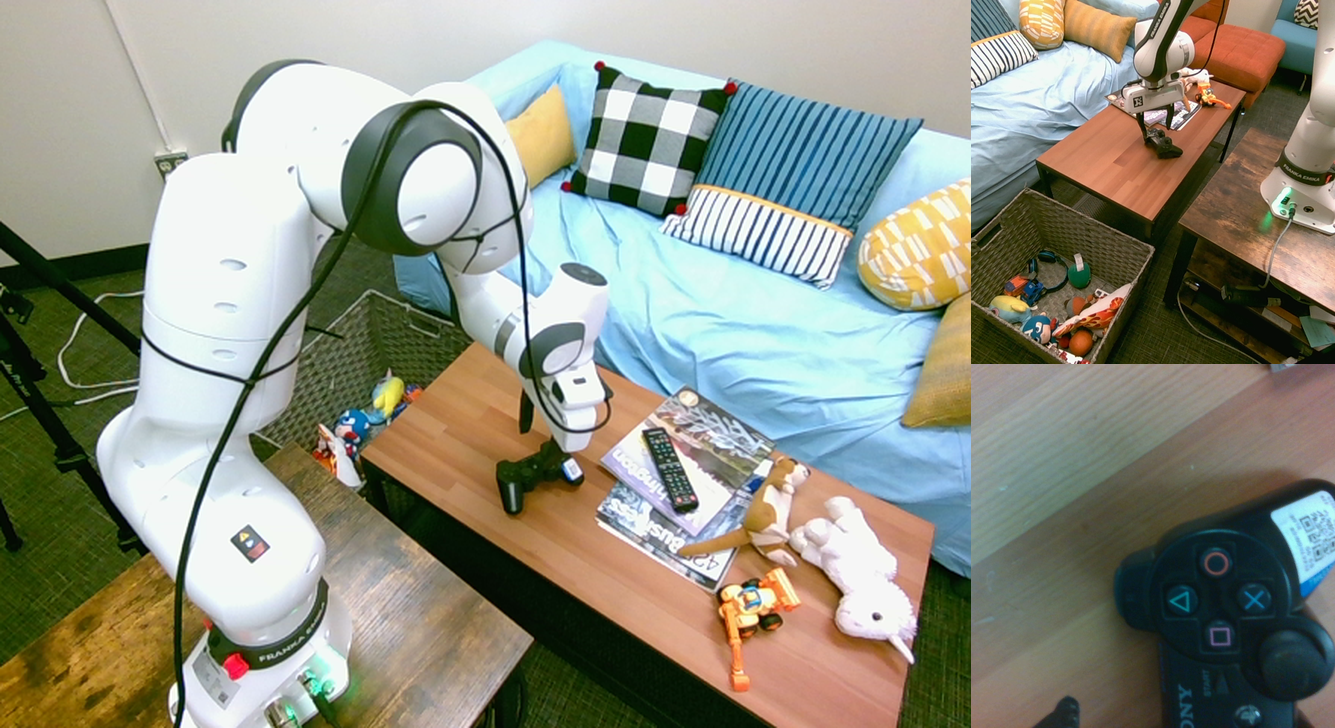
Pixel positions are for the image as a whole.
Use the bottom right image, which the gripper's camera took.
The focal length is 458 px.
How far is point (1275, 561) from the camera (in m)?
0.131
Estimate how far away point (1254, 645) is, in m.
0.135
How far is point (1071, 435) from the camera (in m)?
0.166
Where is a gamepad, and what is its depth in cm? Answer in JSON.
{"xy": [1233, 623], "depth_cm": 13.5}
